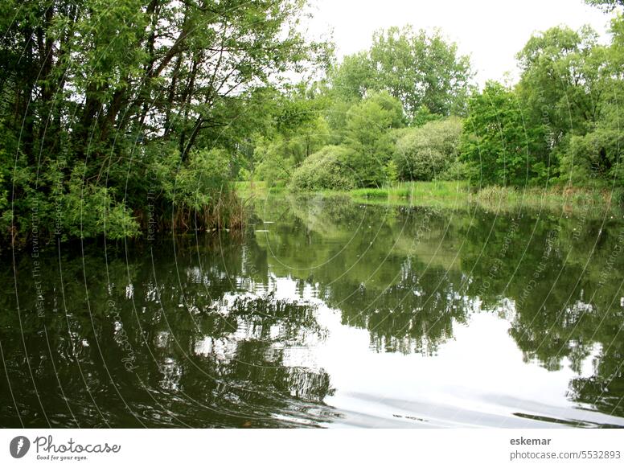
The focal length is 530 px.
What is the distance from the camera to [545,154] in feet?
86.5

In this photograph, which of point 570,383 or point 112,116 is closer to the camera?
point 570,383

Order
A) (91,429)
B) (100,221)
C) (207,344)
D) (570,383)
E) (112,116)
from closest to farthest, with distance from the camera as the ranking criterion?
(91,429) → (570,383) → (207,344) → (100,221) → (112,116)

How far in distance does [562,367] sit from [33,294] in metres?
7.62

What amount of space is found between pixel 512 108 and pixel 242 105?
14.3 meters

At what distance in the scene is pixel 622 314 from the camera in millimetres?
7291

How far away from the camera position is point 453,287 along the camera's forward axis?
9.17 metres

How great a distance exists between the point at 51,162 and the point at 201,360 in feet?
30.1

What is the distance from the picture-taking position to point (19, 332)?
6361 mm

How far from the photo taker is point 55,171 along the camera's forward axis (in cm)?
1214

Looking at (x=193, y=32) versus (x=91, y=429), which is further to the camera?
(x=193, y=32)

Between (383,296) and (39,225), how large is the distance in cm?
905

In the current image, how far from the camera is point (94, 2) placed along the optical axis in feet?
34.3

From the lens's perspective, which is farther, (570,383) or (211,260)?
(211,260)

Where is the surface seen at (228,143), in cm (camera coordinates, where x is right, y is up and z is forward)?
(-298, 324, 1917)

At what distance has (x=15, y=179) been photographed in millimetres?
11547

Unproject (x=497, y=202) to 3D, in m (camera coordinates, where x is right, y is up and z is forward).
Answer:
(10.13, 1.73, 29.16)

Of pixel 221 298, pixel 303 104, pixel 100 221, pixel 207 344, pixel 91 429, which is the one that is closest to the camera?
pixel 91 429

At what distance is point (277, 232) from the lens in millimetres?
18664

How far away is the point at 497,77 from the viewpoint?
2721 centimetres

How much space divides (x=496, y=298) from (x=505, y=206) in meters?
21.7

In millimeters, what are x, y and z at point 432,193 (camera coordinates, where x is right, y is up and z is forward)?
(7372, 2489, 32737)

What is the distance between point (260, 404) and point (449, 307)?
4152 mm
